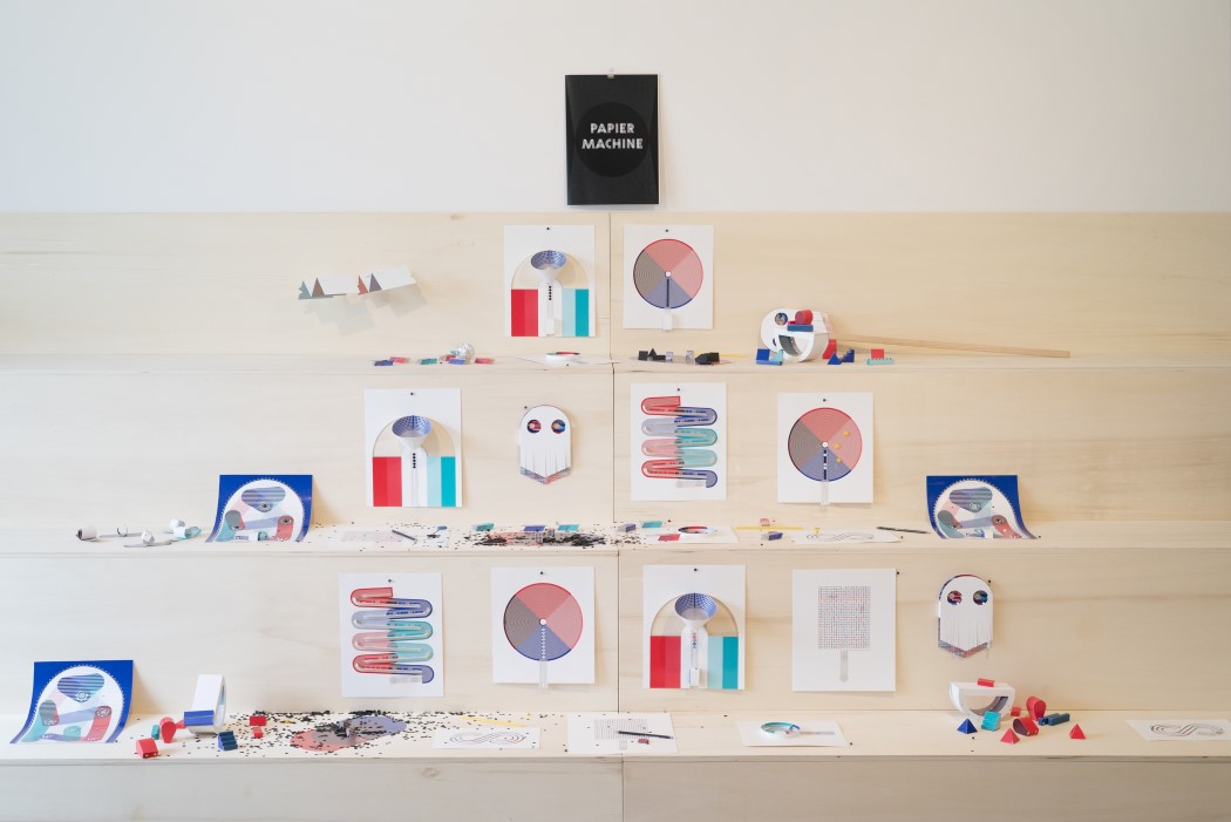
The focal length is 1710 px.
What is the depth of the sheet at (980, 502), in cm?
413.8
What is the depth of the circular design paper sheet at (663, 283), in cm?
404.6
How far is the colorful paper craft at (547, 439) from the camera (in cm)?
419.5
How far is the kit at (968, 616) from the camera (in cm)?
357.3
